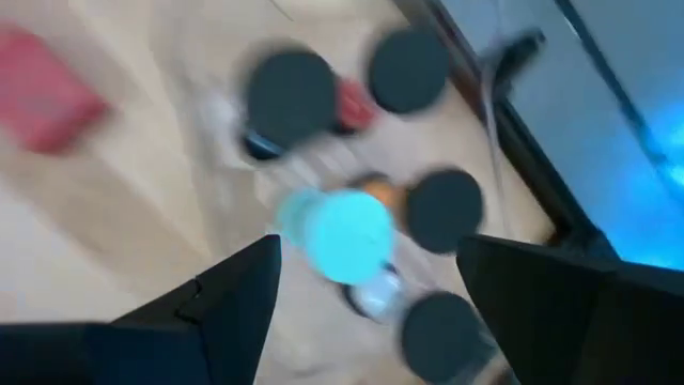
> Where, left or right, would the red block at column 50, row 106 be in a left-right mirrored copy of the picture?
Right
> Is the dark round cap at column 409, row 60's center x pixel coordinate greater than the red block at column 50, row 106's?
Yes
